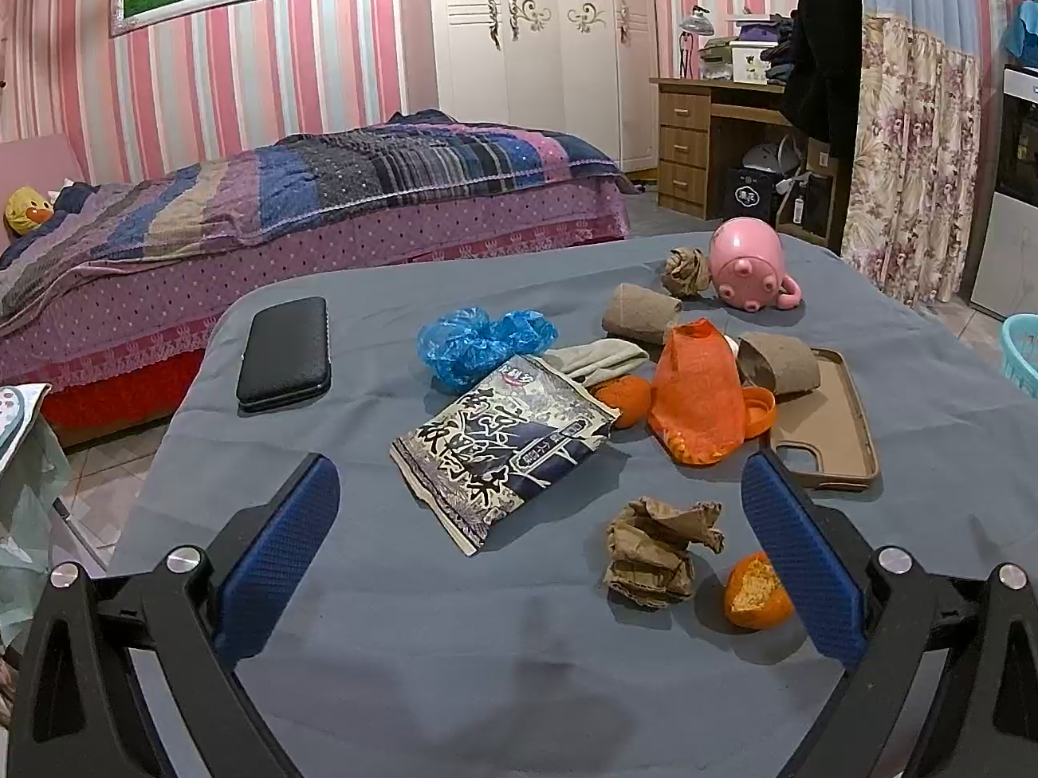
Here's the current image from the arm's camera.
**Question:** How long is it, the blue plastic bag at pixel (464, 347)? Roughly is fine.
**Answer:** 0.09m

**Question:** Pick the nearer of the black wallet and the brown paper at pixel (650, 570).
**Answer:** the brown paper

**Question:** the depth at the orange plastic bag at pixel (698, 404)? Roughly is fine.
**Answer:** 0.30m

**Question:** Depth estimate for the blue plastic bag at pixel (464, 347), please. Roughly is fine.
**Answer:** 0.34m

